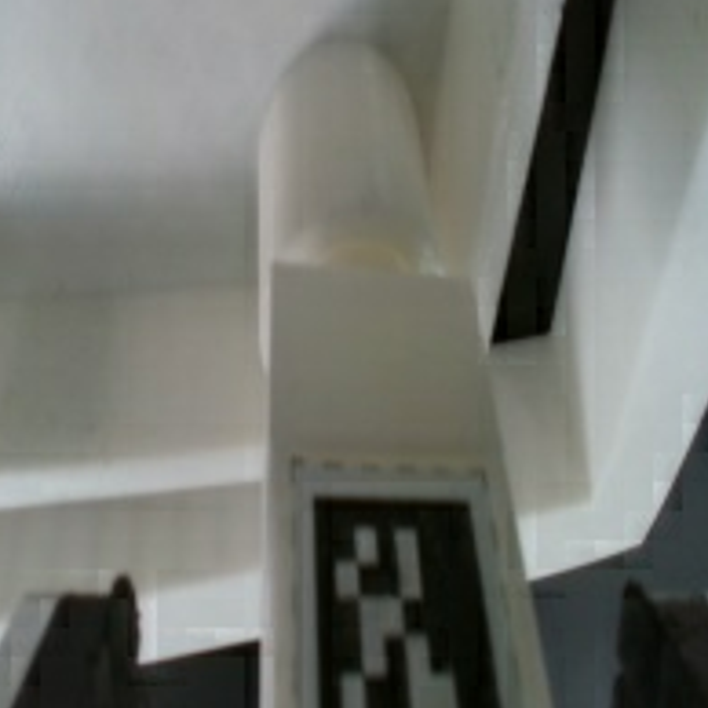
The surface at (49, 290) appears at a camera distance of 12 centimetres.
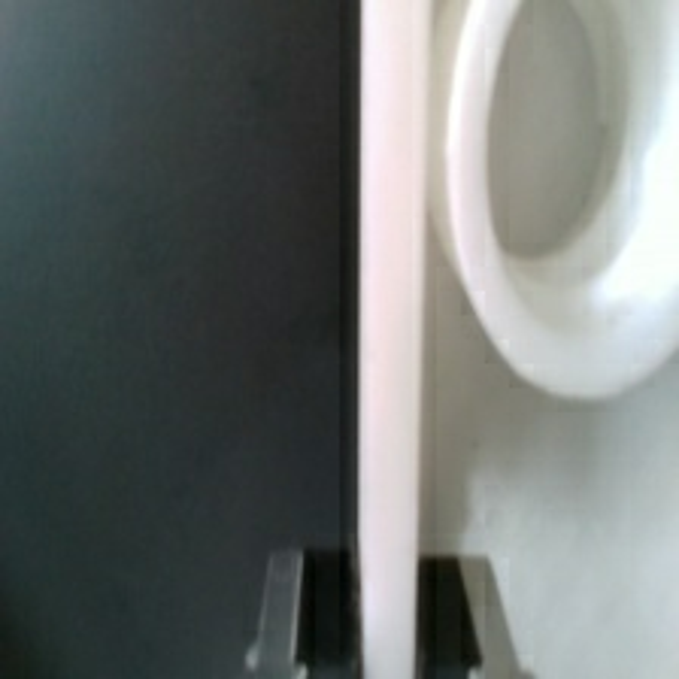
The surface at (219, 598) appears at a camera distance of 12 centimetres.
